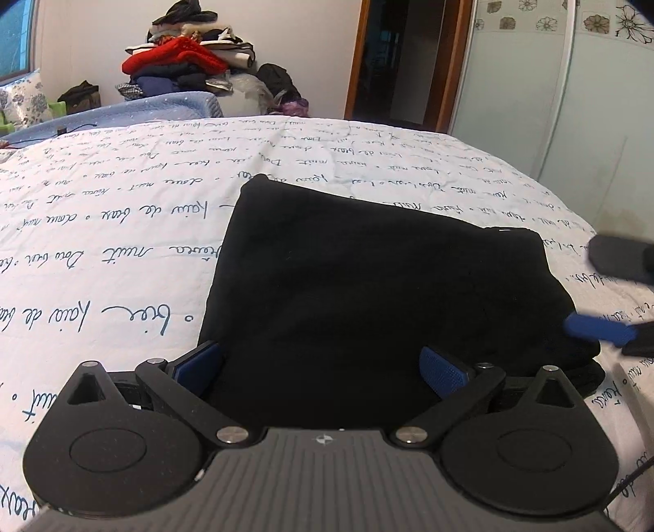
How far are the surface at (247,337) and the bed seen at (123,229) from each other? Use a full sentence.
Measured in 3D, the distance from the surface at (247,337) to the bed seen at (123,229) is 17.8 cm.
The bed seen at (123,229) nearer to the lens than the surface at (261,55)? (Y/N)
Y
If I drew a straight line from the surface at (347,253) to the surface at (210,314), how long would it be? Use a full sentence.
The segment joining the surface at (347,253) and the surface at (210,314) has a length of 9.4 cm.
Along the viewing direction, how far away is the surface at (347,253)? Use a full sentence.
Looking through the camera, the surface at (347,253) is about 20.0 cm away.
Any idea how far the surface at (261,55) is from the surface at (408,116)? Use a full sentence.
The 3D distance between the surface at (261,55) and the surface at (408,116) comes to 240.1 cm.
